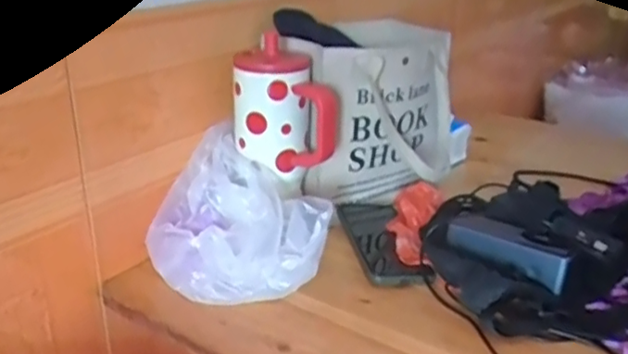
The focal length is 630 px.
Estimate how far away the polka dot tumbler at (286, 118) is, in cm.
70.9
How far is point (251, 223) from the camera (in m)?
0.61
